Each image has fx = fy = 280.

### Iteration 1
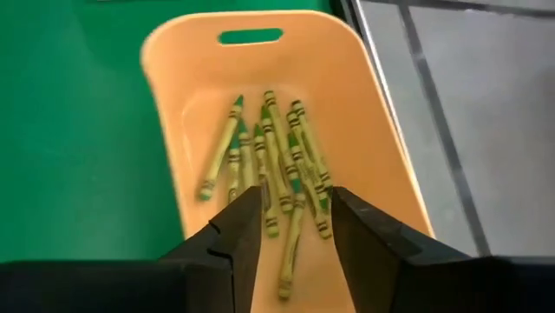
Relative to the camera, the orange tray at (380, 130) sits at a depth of 19 cm.
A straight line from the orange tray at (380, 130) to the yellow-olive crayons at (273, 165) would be 9 cm long.

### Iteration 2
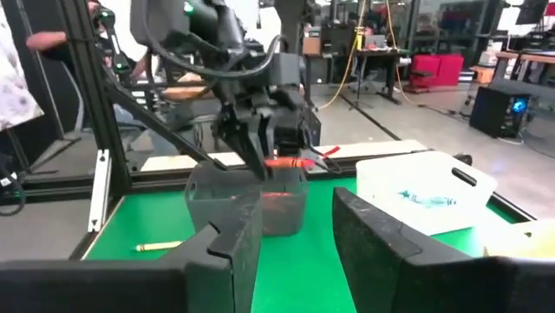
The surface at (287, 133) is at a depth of 59 cm.
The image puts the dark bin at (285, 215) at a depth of 44 cm.

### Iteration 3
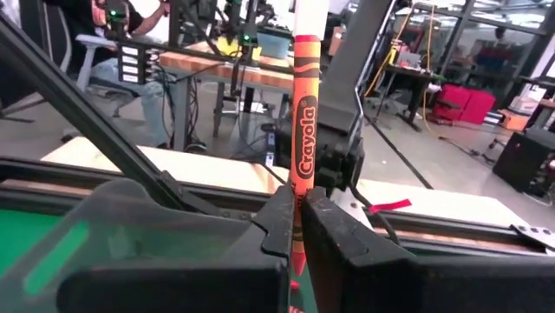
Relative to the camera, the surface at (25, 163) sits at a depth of 33 cm.
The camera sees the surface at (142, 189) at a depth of 24 cm.

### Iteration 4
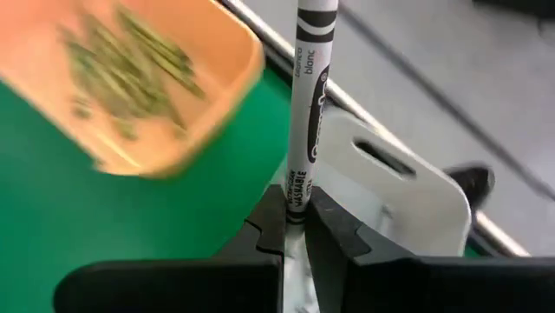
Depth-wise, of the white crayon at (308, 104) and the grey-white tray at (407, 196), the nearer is the white crayon.
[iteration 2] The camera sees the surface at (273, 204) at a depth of 43 cm.
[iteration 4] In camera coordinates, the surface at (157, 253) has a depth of 23 cm.
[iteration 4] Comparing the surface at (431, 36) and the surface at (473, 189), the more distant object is the surface at (431, 36).
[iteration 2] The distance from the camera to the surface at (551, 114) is 281 cm.
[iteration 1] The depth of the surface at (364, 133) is 21 cm.
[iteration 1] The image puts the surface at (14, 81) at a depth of 20 cm.
